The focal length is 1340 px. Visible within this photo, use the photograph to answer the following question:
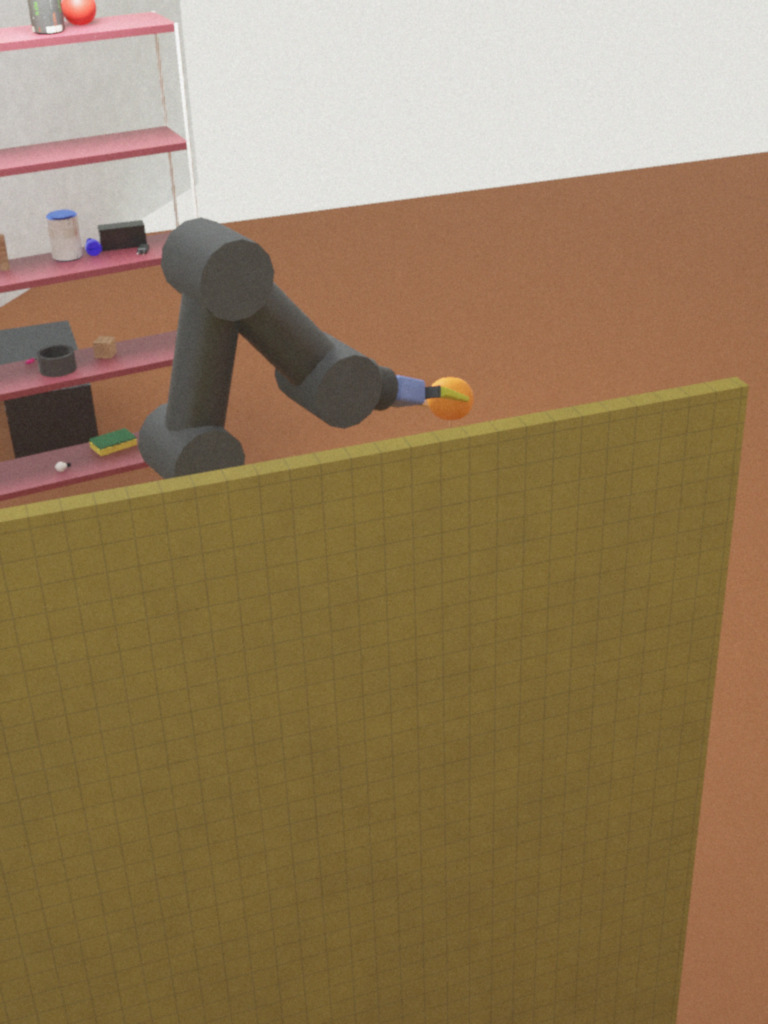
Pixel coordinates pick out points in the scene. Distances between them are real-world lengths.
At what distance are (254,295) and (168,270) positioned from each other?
12.2 cm

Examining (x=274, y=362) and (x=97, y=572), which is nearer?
(x=97, y=572)

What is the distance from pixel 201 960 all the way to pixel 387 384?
0.921 meters

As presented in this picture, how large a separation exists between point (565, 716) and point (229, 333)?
759 mm

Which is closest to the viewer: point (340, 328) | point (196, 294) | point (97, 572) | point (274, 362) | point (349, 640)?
point (97, 572)

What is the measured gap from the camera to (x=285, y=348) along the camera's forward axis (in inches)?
70.87

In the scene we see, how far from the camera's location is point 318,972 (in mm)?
1317

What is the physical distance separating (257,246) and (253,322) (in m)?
0.107

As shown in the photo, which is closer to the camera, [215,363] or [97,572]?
[97,572]

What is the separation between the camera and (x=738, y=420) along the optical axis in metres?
1.159

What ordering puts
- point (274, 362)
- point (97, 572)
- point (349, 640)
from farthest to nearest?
point (274, 362)
point (349, 640)
point (97, 572)

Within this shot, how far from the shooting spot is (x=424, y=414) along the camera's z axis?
4.331 meters

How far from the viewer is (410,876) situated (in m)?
1.295

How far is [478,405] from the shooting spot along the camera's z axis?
4377 millimetres

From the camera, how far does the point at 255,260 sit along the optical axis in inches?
67.64

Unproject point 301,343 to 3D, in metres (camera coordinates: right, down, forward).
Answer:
(-0.111, -0.227, 1.805)

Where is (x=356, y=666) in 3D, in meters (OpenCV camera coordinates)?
(-0.024, 0.133, 1.152)

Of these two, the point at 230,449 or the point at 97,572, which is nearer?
the point at 97,572

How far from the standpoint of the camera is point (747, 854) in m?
2.597

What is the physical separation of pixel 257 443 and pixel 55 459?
0.823m

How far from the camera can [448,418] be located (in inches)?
81.60

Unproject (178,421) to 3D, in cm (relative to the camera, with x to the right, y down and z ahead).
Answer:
(-27.6, -12.2, 179.9)

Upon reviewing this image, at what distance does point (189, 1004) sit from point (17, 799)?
315mm
